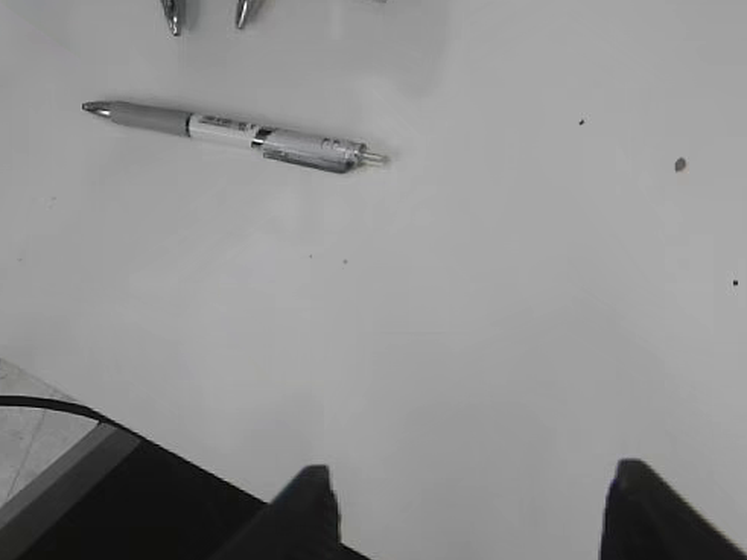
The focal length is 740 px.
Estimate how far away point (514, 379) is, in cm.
35.7
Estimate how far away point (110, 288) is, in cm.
37.2
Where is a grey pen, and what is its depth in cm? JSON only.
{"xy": [303, 149], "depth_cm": 36.0}
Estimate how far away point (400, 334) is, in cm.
36.1
